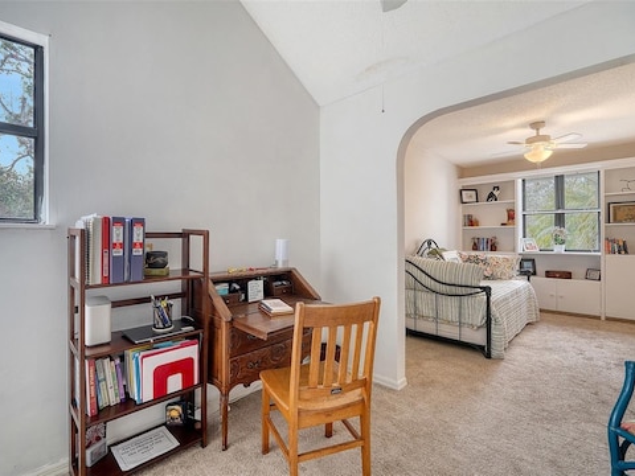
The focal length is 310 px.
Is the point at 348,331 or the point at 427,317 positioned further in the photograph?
the point at 427,317

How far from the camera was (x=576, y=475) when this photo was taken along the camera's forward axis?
173cm

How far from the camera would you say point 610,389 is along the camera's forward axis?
2.69m

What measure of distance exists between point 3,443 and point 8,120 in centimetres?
156

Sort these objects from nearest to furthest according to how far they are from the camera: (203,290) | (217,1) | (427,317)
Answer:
(203,290), (217,1), (427,317)

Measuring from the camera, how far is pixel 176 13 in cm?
194

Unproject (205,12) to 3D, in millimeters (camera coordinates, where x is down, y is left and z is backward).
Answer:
(-1561, 786, -2098)

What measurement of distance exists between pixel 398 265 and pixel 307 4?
79.9 inches

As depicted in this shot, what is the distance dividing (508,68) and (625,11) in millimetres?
507

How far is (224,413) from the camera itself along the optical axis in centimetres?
175

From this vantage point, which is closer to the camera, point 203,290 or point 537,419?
point 203,290

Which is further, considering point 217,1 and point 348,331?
point 217,1

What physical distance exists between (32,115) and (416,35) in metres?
2.37

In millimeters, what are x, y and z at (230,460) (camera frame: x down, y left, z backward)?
(1236, 490, -1690)

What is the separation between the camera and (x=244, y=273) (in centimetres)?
211

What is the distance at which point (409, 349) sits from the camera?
349cm

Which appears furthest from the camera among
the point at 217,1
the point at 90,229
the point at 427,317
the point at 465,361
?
the point at 427,317

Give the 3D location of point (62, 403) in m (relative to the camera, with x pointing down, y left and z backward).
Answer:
(0.87, 1.34, -1.52)

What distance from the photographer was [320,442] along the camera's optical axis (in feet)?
6.19

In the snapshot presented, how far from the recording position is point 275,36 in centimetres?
251

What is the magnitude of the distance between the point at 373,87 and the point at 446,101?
0.64 metres

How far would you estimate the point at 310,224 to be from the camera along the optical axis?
2932 millimetres

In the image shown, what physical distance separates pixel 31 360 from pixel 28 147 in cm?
107
